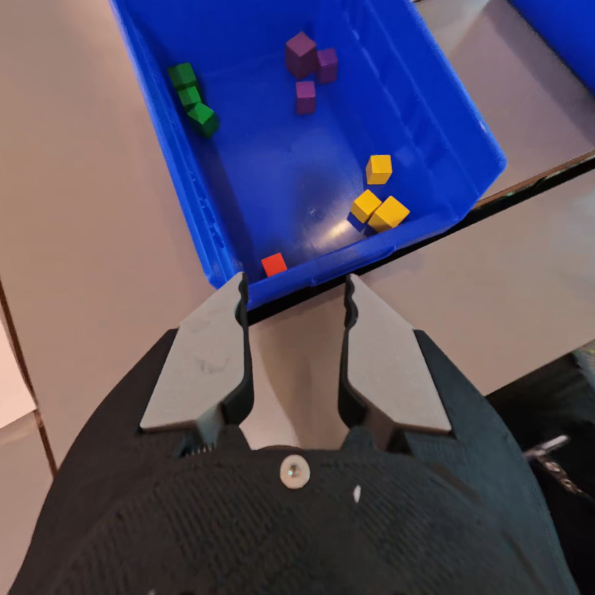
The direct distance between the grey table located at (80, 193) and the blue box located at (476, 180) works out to 0.377 meters.
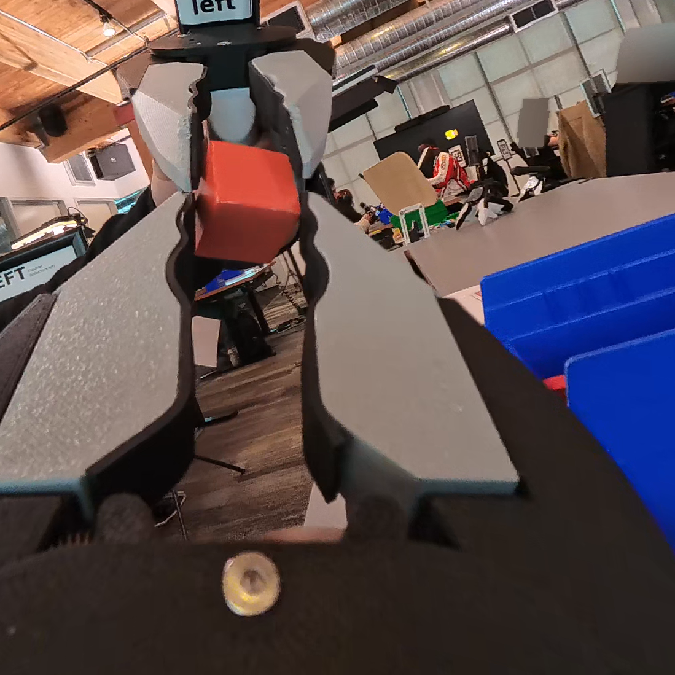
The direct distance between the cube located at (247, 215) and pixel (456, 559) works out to 0.094 meters.
